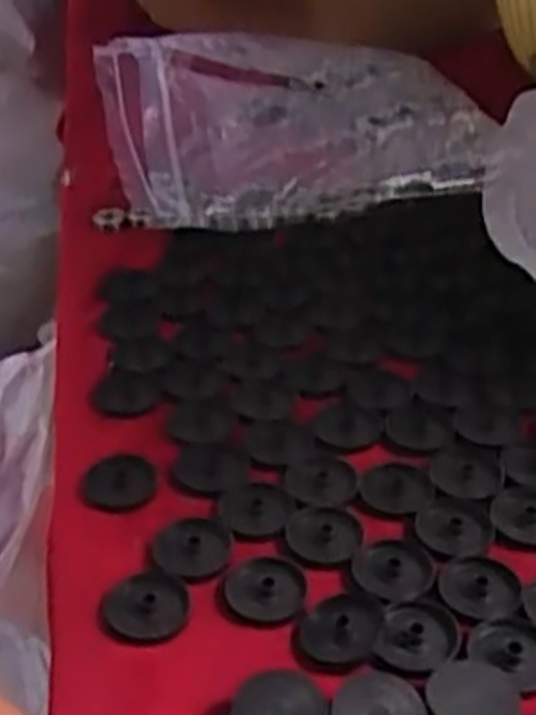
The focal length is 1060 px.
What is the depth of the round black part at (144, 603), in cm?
42.4
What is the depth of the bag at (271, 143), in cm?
76.3
